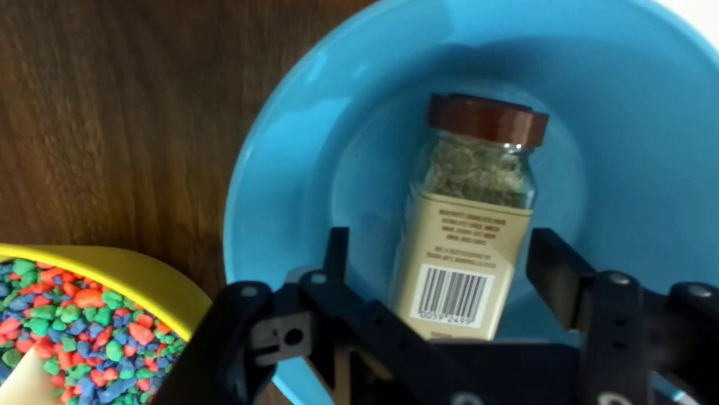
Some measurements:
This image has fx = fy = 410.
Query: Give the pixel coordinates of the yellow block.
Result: I can't find the yellow block in this picture.
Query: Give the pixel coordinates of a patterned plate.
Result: I'd need a view that shows the patterned plate, and this one doesn't.
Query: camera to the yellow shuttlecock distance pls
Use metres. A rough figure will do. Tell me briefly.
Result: This photo doesn't show any yellow shuttlecock.
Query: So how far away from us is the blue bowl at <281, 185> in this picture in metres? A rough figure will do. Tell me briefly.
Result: The camera is 0.15 meters from the blue bowl at <281, 185>.
